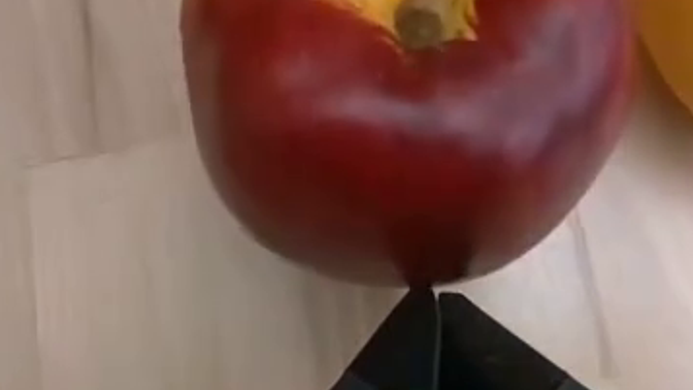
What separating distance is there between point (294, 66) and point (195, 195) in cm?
8.9

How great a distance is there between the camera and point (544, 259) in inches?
6.02

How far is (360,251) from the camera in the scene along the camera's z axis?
0.299ft

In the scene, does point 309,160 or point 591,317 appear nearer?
point 309,160

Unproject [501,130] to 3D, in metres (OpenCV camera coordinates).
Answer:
(0.021, -0.008, 0.082)

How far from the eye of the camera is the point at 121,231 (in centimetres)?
16.4

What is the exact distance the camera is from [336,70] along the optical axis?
0.08 m

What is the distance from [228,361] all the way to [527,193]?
0.10m

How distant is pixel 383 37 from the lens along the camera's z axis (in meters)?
0.08

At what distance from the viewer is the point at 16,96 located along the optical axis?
17.4 cm

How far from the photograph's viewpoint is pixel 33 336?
0.530 feet

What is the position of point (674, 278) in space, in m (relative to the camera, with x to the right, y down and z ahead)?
(0.080, 0.020, 0.149)

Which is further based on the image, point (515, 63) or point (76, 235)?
point (76, 235)

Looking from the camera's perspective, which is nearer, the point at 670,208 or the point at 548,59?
the point at 548,59

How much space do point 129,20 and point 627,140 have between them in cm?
13.6

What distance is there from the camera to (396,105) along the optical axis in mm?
81

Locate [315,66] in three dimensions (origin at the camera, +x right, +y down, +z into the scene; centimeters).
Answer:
(-0.4, -1.7, 8.3)

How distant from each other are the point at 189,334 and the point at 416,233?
90 mm

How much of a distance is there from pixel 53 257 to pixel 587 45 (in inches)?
5.46

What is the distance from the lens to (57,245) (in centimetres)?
16.5
